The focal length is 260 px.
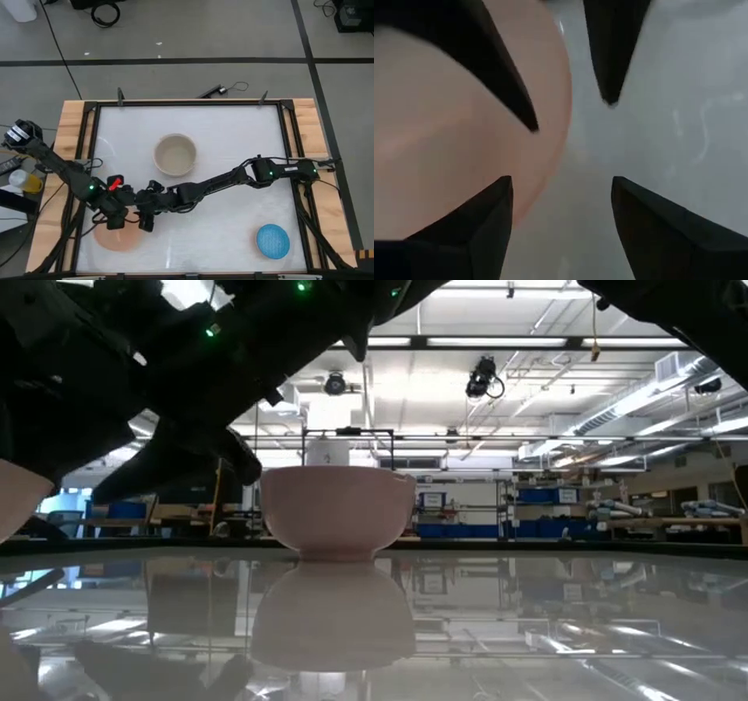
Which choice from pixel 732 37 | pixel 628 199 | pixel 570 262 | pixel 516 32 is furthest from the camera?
pixel 516 32

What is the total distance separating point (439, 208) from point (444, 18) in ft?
0.45

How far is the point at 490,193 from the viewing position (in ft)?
0.28

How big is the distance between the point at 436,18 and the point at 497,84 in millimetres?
31

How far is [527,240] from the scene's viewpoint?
153mm

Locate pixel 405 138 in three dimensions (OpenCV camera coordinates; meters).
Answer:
(-0.126, -0.001, 0.200)

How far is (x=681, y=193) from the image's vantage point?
158mm

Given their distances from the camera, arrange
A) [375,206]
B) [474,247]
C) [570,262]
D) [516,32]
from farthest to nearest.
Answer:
[516,32], [375,206], [570,262], [474,247]

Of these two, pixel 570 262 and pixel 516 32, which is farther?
pixel 516 32

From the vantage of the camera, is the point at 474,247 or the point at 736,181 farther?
the point at 736,181

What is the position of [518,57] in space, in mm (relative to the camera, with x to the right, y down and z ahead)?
(-38, -74, 233)

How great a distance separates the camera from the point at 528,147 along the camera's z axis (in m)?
0.19

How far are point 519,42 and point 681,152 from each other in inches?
6.60

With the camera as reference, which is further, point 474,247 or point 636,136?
point 636,136

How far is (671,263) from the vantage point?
2.68 inches

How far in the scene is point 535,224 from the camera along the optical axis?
157mm

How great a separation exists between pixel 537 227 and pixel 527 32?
0.18 metres

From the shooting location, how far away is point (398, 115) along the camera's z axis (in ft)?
0.69

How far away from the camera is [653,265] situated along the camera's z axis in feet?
0.25

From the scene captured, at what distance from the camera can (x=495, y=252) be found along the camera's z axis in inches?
3.05

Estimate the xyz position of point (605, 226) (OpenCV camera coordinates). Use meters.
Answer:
(0.025, 0.050, 0.153)

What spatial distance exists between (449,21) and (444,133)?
14.0 centimetres

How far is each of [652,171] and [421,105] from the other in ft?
0.62
